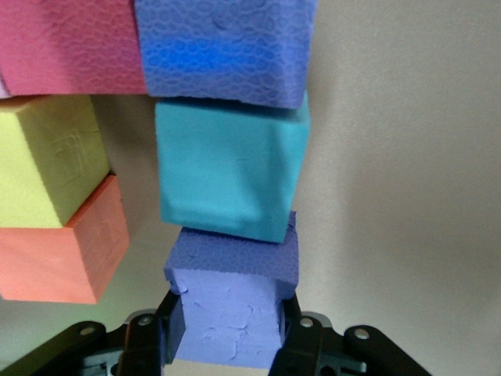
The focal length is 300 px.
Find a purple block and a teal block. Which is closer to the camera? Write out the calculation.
Purple block: pixel (243, 50), depth ≈ 10.1 cm
Teal block: pixel (230, 156), depth ≈ 12.5 cm
Comparison: 10.1 < 12.5
Closer to the camera: purple block
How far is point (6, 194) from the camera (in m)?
0.142
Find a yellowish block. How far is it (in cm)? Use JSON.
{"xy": [52, 154], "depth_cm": 14.6}
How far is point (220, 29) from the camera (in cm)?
9.8
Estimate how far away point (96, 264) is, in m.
0.188
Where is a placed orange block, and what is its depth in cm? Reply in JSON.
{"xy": [66, 264], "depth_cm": 17.2}
